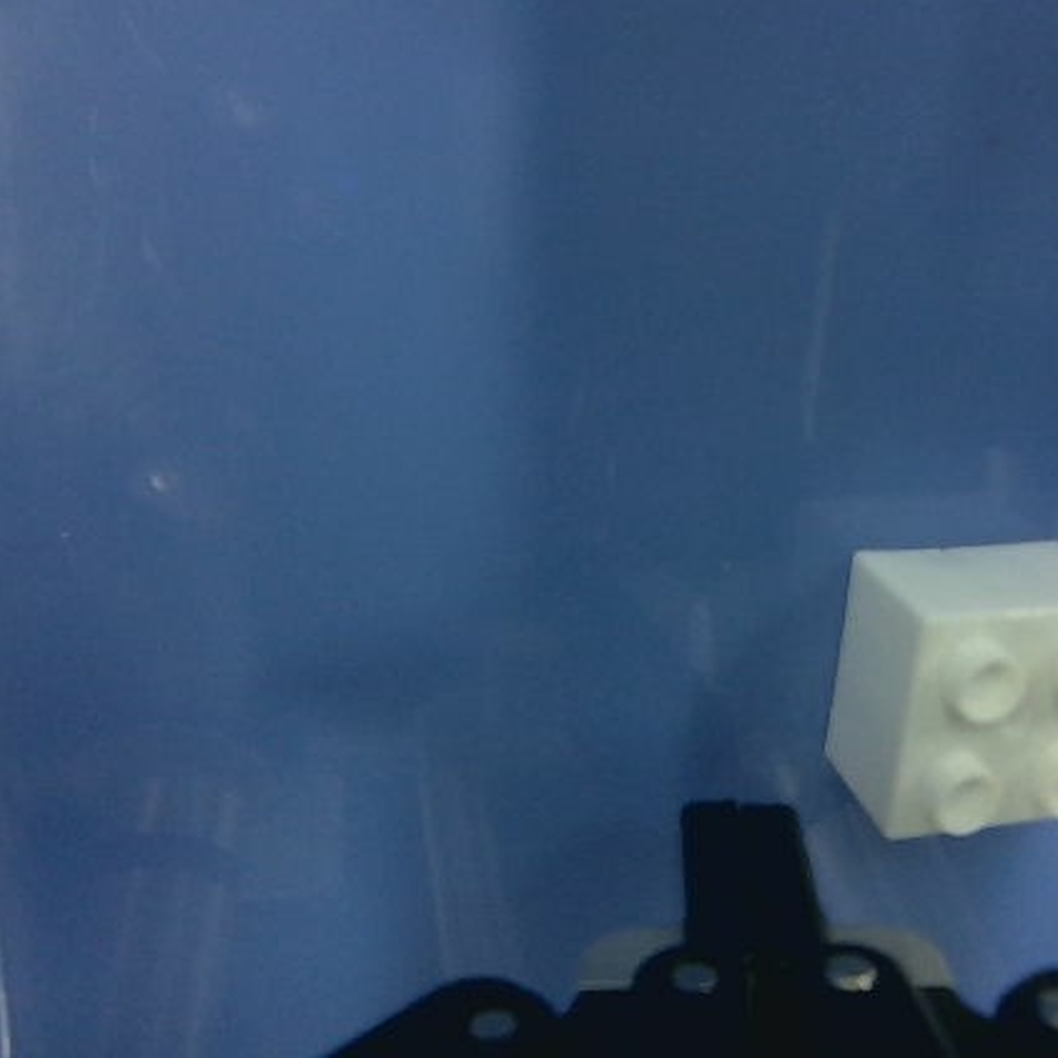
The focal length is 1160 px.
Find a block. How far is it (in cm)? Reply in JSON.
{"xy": [986, 658], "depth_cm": 13.9}
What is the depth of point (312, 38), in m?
0.12
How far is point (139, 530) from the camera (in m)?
0.13
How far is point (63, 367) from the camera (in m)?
0.12
